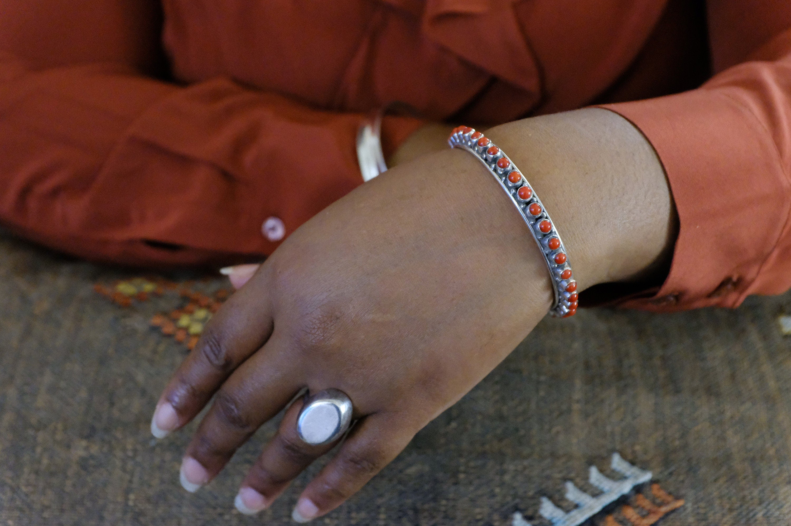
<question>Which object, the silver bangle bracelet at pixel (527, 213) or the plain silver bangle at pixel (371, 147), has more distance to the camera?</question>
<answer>the plain silver bangle</answer>
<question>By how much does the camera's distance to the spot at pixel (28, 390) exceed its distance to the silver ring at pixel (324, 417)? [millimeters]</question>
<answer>approx. 64 millimeters</answer>
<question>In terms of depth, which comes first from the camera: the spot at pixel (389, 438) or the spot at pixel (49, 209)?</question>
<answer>the spot at pixel (389, 438)</answer>
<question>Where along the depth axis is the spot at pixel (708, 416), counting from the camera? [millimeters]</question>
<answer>approx. 265 millimeters</answer>
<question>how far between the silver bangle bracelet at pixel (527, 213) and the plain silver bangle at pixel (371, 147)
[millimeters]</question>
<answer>approx. 95 millimeters</answer>
